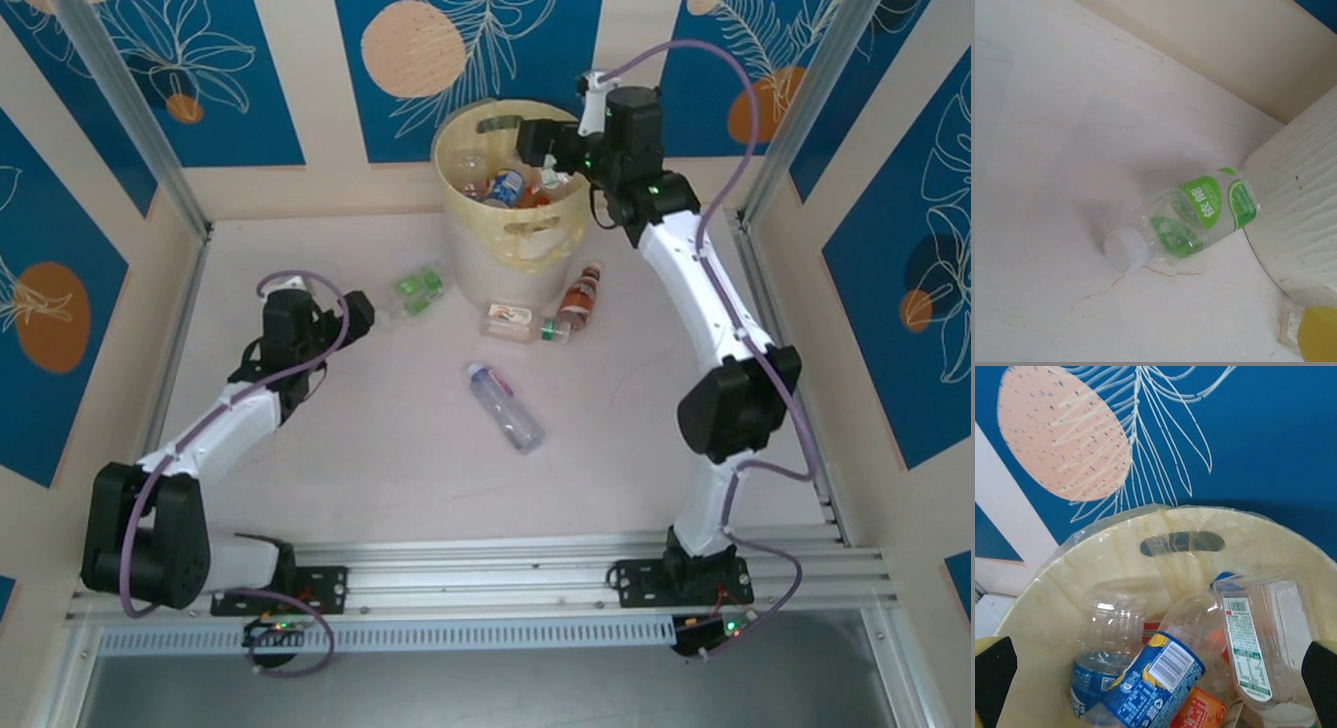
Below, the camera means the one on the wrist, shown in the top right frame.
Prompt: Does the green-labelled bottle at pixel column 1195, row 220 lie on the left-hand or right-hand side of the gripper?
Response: Right

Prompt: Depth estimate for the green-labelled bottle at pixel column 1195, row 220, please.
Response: Roughly 25.3 centimetres

